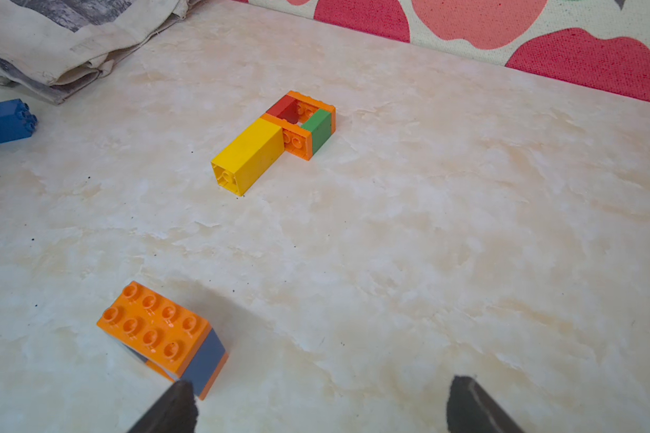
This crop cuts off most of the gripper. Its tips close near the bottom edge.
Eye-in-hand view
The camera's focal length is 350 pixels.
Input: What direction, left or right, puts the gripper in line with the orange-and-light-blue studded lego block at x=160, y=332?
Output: left
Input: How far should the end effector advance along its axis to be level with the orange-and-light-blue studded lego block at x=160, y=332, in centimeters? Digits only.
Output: 9.5
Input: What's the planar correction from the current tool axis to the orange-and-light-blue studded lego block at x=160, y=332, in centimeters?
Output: left by 9.8, then down by 7.6
